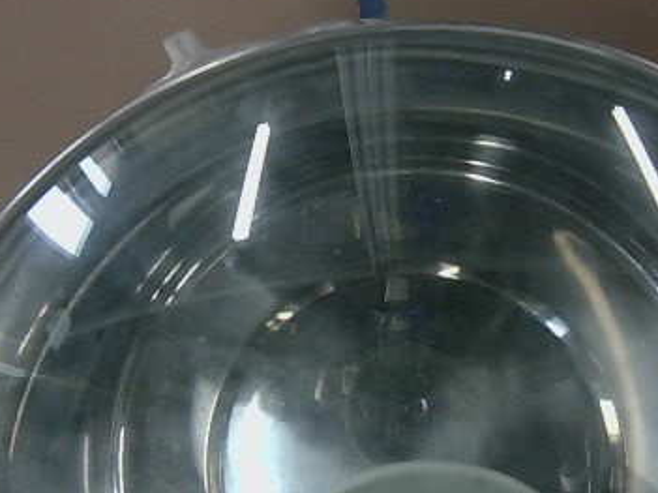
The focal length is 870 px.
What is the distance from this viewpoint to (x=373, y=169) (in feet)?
0.808

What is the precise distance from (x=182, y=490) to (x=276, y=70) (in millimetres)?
144

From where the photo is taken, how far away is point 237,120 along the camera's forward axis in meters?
0.214

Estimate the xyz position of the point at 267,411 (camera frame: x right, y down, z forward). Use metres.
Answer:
(-0.021, 0.055, 0.291)

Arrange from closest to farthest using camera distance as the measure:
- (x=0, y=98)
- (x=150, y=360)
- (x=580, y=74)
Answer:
1. (x=580, y=74)
2. (x=150, y=360)
3. (x=0, y=98)

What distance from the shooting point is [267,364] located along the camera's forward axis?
28.9 cm

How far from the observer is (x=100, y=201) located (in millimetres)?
215

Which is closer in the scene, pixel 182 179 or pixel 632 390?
pixel 182 179

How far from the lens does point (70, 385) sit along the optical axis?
0.238 meters

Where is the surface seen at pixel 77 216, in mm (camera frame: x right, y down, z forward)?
(-61, -7, 214)

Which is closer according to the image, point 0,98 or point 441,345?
point 441,345

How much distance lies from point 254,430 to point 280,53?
141mm

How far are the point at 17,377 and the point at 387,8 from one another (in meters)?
0.184

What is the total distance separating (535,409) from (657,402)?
0.132 ft

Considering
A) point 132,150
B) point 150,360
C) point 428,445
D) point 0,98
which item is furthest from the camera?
point 0,98

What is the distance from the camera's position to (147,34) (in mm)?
327

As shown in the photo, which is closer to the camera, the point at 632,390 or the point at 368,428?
the point at 632,390

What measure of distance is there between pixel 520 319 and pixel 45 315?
149 mm

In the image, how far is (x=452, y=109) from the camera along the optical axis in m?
0.218

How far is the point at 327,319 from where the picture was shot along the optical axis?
29.0cm

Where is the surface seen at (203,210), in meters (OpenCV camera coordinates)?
(-0.034, -0.010, 0.240)

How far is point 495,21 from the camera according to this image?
1.031 feet

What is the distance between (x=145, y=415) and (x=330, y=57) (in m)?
0.129
